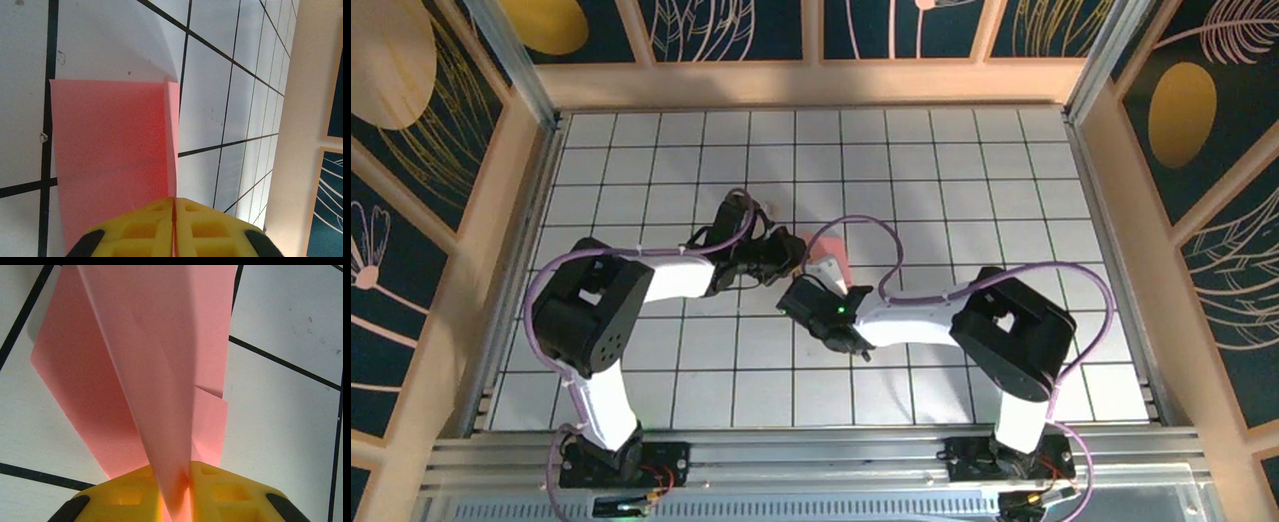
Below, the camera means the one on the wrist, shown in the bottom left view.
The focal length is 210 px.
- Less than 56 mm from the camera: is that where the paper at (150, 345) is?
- No.
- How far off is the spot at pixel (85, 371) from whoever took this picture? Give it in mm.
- Approximately 99 mm.
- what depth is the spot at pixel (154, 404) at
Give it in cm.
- Approximately 10.3 cm.
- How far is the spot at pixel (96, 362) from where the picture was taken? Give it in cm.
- Approximately 10.0 cm.
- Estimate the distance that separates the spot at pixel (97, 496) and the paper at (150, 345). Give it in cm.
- Approximately 7.2 cm.
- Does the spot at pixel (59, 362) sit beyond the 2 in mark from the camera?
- Yes.
